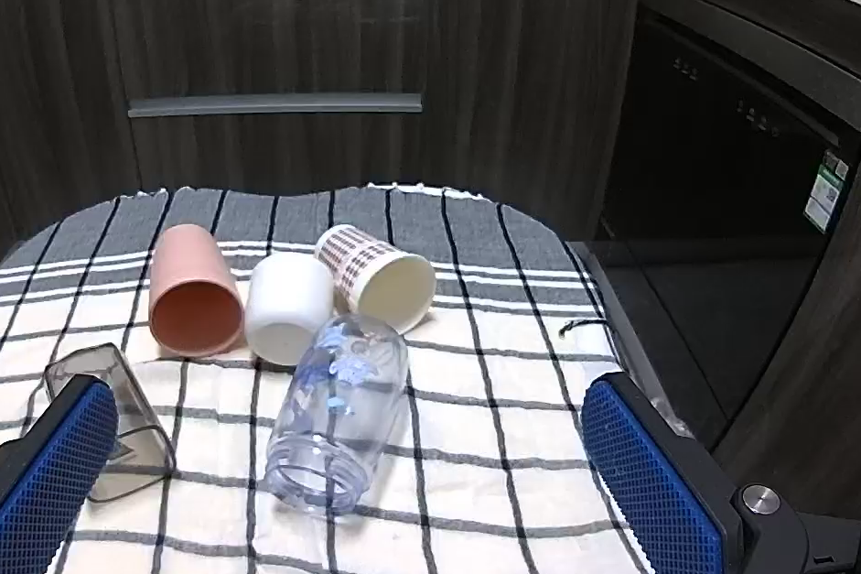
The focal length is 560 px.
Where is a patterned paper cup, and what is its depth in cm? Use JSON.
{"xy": [388, 284], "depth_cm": 42.8}
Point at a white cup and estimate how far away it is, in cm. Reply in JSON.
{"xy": [292, 288], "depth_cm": 41.0}
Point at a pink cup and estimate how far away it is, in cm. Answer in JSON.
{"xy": [195, 313], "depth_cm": 44.2}
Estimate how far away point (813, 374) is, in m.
0.469
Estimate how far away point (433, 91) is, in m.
1.068
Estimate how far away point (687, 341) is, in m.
0.783
